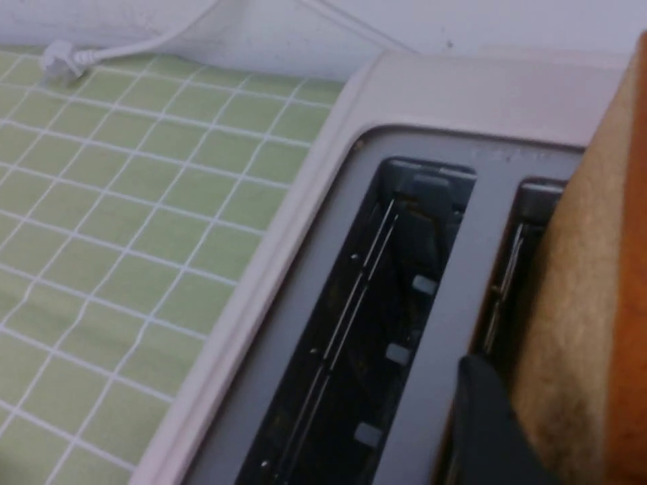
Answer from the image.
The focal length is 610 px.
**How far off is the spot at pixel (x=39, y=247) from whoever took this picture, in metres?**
roughly 0.452 m

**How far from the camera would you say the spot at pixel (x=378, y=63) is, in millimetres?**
roughly 213 mm

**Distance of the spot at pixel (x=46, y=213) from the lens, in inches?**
roughly 18.6 in

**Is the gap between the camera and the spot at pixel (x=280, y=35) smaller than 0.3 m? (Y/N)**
N

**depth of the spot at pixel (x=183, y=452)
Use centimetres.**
roughly 14.6 cm

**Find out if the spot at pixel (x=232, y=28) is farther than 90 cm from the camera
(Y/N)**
N

